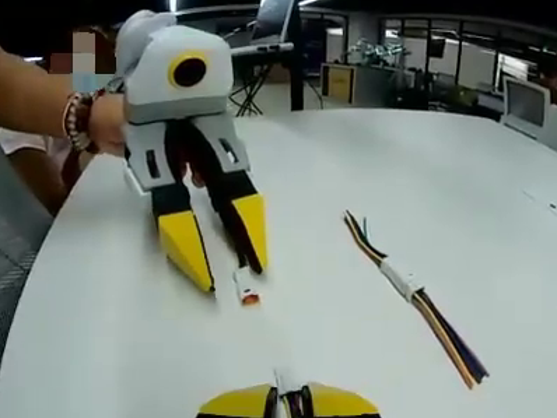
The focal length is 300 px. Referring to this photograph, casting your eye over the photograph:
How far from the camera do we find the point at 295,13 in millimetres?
529

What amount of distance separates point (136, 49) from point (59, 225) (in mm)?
205

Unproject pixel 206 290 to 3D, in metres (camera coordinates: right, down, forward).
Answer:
(-0.040, 0.045, 0.157)

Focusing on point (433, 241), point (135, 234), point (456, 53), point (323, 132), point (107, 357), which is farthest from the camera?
point (456, 53)

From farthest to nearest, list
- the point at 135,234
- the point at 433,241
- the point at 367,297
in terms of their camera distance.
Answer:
the point at 135,234 → the point at 433,241 → the point at 367,297

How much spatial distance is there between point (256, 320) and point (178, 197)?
0.087 m

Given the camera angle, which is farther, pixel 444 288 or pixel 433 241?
pixel 433 241

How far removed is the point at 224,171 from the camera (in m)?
0.193

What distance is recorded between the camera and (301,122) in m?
0.542

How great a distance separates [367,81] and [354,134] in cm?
448.2

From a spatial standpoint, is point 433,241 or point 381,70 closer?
point 433,241

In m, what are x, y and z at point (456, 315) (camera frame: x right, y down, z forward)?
(0.107, 0.060, 0.145)

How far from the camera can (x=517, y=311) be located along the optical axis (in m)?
0.141

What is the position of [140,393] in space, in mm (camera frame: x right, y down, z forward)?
(-68, 86, 110)

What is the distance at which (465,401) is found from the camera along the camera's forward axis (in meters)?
0.097

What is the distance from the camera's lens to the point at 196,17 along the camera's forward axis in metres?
4.710

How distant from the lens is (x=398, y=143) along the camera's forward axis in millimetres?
433

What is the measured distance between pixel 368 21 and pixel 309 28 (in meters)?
1.245

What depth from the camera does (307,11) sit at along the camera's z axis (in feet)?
16.035

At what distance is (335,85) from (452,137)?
447.5cm

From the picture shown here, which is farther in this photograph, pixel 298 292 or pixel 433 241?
pixel 433 241

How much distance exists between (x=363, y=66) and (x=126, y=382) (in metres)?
4.906

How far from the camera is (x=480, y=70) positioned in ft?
11.969
